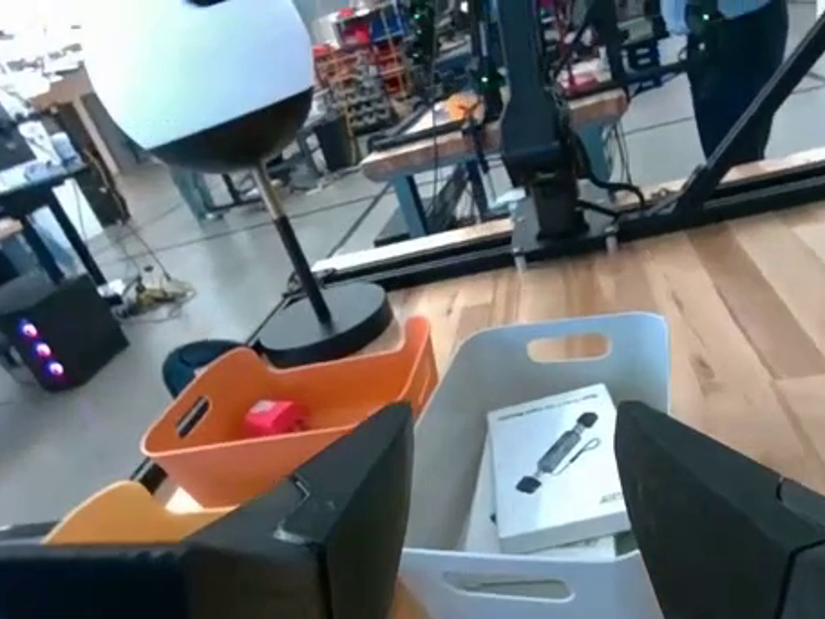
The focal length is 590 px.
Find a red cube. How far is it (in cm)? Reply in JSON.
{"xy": [268, 417], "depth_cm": 48.3}
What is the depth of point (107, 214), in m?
4.513
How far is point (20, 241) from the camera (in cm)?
361.1
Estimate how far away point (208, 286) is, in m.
4.026
